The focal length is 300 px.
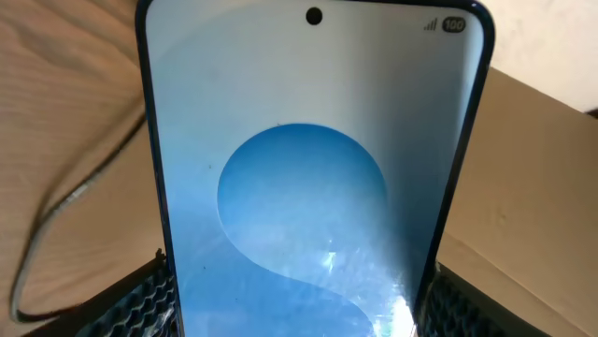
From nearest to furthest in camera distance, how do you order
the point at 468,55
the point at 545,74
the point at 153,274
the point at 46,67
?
1. the point at 468,55
2. the point at 153,274
3. the point at 46,67
4. the point at 545,74

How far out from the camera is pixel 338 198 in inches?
3.07

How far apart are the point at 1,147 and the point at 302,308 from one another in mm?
174

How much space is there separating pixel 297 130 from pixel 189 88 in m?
0.027

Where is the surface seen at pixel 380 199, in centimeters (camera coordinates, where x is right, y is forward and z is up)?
(2.0, 7.7, -0.8)

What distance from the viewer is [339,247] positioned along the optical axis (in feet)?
0.271

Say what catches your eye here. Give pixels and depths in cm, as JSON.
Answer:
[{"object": "phone", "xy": [313, 178], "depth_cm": 7.7}]

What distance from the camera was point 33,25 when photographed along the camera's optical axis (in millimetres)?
134

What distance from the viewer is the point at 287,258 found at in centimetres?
8.5

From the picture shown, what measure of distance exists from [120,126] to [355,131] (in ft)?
0.607

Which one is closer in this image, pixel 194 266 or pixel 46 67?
pixel 194 266

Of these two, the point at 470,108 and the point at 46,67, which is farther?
the point at 46,67

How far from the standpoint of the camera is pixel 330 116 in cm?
7.2

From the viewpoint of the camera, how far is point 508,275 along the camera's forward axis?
2.439 ft

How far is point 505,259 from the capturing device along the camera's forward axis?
0.748 m

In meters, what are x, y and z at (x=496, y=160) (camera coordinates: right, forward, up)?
(0.491, 0.758, 0.020)

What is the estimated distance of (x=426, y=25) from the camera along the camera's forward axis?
6.3 cm

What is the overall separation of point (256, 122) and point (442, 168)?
0.151 ft
